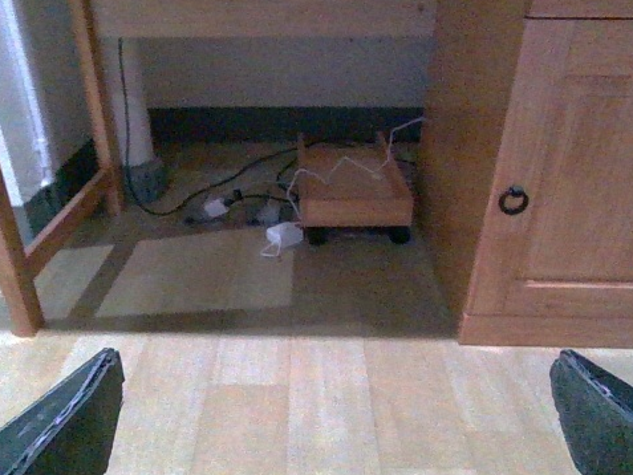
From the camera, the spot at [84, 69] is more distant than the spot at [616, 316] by 0.229 m.
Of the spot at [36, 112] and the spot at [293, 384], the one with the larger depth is the spot at [36, 112].
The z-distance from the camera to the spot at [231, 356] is 0.886 m.
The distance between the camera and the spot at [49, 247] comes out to 0.965 m.
